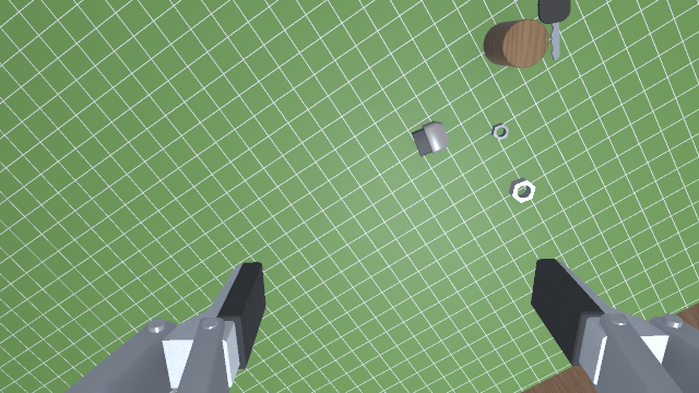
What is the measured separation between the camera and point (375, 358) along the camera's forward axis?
1.574ft

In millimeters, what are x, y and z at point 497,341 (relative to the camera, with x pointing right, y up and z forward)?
(159, -155, 476)

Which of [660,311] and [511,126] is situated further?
[660,311]

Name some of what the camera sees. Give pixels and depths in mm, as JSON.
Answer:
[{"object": "cylinder", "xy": [516, 43], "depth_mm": 331}, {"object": "key", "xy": [554, 16], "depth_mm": 368}, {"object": "plug", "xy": [430, 138], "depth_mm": 392}, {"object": "nut", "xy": [504, 133], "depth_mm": 399}]

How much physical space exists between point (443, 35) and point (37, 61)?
13.49 inches

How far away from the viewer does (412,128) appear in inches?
15.70

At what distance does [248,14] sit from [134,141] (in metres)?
0.151

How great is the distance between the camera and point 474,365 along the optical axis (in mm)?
486

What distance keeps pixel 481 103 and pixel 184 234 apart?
0.303 m

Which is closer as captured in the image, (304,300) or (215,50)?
(215,50)

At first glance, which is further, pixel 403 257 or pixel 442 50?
pixel 403 257

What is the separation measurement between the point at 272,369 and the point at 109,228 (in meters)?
0.222

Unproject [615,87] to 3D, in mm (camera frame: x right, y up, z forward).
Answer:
(235, 96, 392)

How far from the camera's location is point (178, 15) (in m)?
0.364

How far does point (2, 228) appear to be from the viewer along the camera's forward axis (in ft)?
1.380

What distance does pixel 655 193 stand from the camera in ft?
1.395

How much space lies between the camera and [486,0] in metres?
0.366

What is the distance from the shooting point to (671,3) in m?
0.370
